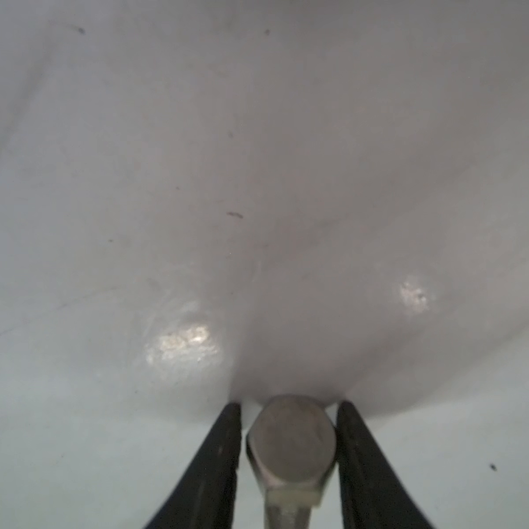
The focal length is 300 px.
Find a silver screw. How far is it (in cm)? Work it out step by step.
Location: (292, 439)
Endpoints: (250, 462), (333, 462)
Size in pixels = 333 - 250 = 83 px
True size ≈ 2.1 cm
Depth = focal length × true size / size in pixels = 300 × 2.1 / 83 = 7.6 cm
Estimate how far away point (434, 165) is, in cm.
7.0
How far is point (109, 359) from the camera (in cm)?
8.9
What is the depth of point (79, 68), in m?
0.06
